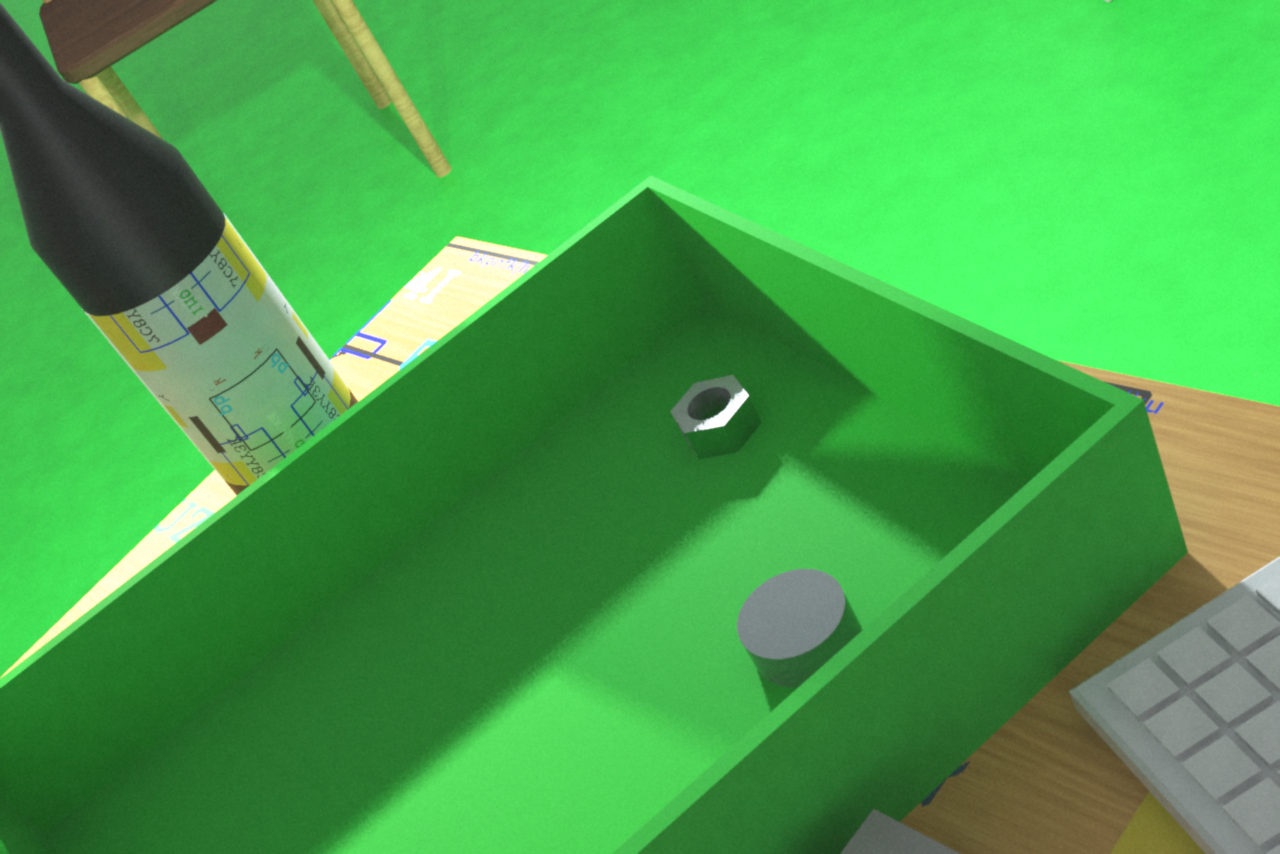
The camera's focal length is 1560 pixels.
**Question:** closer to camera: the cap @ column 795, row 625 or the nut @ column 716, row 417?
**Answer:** the cap

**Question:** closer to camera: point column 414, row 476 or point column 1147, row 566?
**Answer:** point column 1147, row 566

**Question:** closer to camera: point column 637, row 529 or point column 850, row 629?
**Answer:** point column 850, row 629

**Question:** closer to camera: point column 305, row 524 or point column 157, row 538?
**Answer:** point column 305, row 524

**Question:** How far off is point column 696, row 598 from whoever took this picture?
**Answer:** 24.4 inches

